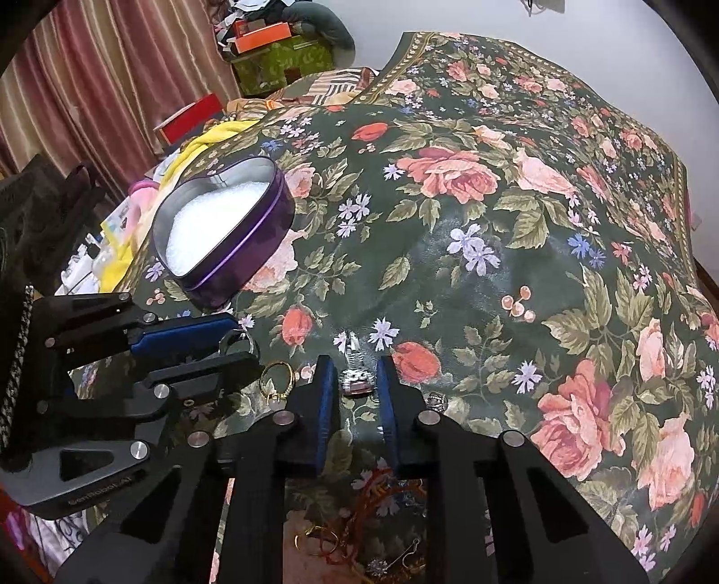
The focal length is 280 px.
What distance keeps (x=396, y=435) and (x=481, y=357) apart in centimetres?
6.5

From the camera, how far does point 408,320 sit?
130mm

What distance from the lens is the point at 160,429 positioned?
2.97 inches

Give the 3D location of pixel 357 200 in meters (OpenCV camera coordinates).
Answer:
(0.004, -0.058, 0.159)

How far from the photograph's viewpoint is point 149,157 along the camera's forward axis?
113.3 cm

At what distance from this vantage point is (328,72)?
0.799 m

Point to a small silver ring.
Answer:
(436, 398)

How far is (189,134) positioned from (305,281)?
3.562ft

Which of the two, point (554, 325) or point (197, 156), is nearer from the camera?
point (554, 325)

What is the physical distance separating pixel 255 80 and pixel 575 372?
175.4 cm

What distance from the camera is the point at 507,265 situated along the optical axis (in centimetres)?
11.8

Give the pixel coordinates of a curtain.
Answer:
(90, 89)

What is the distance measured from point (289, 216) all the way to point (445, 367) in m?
0.128

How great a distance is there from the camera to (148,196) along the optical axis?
459 mm

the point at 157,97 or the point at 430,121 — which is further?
the point at 157,97

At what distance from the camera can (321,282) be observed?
14.9cm

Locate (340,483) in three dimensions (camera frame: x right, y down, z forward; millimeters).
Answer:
(-4, 79, 98)

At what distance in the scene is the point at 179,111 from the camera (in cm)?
77.9

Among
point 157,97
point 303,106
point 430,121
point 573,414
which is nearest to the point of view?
point 573,414
